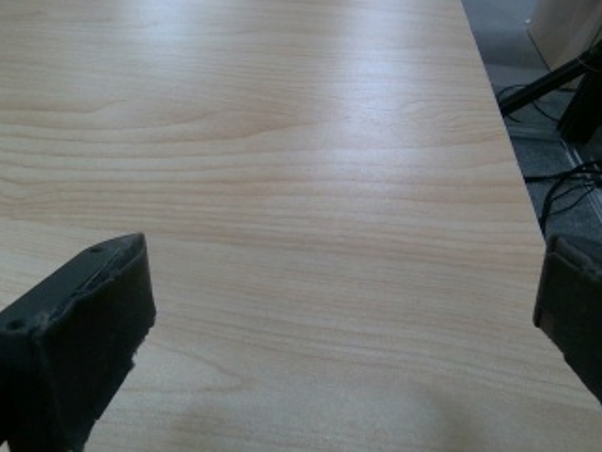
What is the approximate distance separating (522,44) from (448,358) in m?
2.037

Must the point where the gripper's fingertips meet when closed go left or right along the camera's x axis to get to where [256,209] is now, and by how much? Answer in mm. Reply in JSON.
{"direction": "left", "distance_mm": 29}

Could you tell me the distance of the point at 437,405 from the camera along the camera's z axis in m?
0.113

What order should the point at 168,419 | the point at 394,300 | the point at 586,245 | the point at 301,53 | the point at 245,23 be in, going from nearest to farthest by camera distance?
the point at 586,245, the point at 168,419, the point at 394,300, the point at 301,53, the point at 245,23

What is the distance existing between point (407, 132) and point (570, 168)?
1391 mm

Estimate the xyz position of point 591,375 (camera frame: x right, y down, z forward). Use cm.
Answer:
(5.5, 2.9, 7.6)

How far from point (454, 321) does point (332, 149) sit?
0.095 metres

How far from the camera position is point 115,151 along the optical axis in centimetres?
18.5

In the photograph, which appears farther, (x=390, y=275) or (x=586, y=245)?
(x=390, y=275)

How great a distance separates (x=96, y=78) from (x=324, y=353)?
0.201 meters

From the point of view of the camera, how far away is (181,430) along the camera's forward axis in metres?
0.108

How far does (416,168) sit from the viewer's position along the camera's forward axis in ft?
0.599

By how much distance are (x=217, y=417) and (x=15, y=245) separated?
0.099m

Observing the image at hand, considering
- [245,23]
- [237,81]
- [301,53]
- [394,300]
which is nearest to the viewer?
[394,300]

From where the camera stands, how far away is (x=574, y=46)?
1474mm

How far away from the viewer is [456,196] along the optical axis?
0.171 meters

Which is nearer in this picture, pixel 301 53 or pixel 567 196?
pixel 301 53

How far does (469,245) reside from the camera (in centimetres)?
15.3

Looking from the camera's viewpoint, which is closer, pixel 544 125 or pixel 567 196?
pixel 567 196

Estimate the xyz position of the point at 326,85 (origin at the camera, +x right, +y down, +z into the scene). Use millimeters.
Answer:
(14, -79, 230)

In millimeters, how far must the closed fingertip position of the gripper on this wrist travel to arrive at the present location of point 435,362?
46

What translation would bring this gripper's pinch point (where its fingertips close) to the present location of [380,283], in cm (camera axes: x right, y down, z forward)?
(1.6, 1.3, 2.8)

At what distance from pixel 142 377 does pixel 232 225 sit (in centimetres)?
6.2

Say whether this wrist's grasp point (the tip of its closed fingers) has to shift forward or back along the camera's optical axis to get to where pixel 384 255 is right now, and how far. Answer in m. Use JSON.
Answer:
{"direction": "forward", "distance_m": 0.037}

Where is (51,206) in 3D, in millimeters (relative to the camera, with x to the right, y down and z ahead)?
(-98, -8, 161)

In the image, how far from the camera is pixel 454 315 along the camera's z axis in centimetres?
13.3

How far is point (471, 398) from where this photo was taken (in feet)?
0.375
